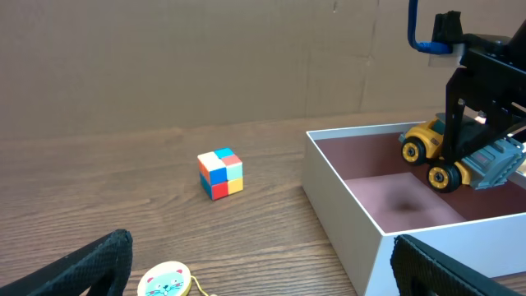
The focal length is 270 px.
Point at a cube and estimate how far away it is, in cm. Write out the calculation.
Pixel: (219, 163)
Edge pixels: (215, 151), (228, 195)
Size in pixels = sqrt((228 - 215)**2 + (195 - 151)**2) = 46 px
True size ~ 6.7 cm
Distance from the camera = focal length * true size / size in pixels = 270 * 6.7 / 46 = 39.3 cm
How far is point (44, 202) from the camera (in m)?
0.38
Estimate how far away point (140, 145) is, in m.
0.52
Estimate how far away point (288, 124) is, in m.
0.61
